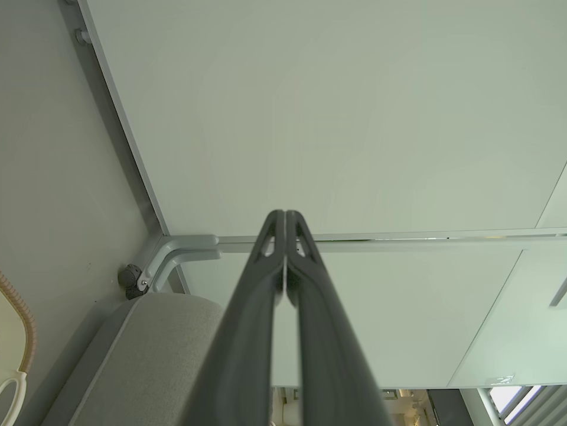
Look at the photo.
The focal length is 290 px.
**Between the point at column 453, row 39 and the point at column 10, row 363, how far is it? (in millimeters) Return JSON.**
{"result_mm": 921}

**I need to know: is the point at column 10, row 363 nearer the camera than the point at column 453, row 39 is? Return JSON.**
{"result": true}

**the point at column 130, row 162 further from lens than the point at column 134, row 341
Return JSON.**
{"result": true}

**Which object, the point at column 417, row 67 or the point at column 528, row 289, has more distance to the camera? Return JSON.**
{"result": "point at column 528, row 289"}

**Determine the distance from the point at column 130, row 162 to the point at column 134, row 341. (in millimeters) Return JSON.**
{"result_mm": 511}

